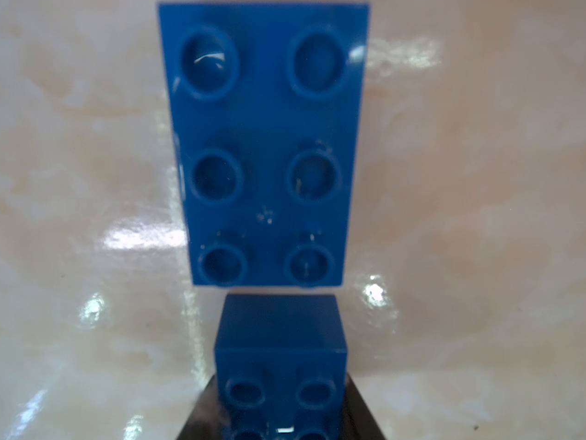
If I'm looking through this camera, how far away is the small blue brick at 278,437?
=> 7.9 centimetres
